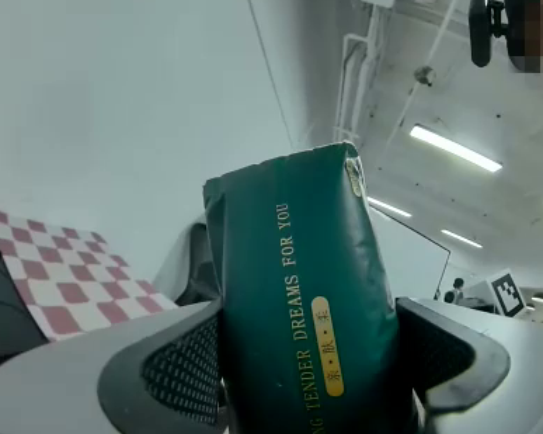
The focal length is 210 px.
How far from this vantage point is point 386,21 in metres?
1.213

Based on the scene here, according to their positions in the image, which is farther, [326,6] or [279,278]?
[326,6]

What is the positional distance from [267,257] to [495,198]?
519.7 cm

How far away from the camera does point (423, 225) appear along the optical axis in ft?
15.645

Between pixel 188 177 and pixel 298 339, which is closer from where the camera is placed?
pixel 298 339

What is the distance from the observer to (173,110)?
90.1 cm

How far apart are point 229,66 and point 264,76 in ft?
1.332

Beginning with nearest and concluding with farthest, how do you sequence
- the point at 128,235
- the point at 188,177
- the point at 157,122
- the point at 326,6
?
the point at 157,122, the point at 128,235, the point at 188,177, the point at 326,6

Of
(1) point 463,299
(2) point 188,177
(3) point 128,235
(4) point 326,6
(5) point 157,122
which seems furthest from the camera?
(4) point 326,6

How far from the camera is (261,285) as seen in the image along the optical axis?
101 millimetres

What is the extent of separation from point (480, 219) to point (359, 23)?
5324 millimetres

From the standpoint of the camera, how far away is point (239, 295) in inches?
4.12

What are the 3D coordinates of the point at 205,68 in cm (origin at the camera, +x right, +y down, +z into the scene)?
(-35.8, -73.0, 91.5)

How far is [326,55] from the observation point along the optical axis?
199.1cm

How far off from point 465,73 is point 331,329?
9.886 feet

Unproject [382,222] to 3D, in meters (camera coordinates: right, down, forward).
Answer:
(0.994, 0.066, 1.746)

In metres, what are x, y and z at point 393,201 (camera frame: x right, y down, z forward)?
(3.167, -0.363, 4.923)

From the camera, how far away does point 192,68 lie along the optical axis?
0.858 meters

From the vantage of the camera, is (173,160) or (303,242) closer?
(303,242)

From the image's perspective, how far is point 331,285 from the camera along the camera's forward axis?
0.299 ft

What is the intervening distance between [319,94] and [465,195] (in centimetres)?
390.7

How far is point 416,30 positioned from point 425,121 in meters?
1.514

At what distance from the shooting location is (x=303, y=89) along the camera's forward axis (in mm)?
1982
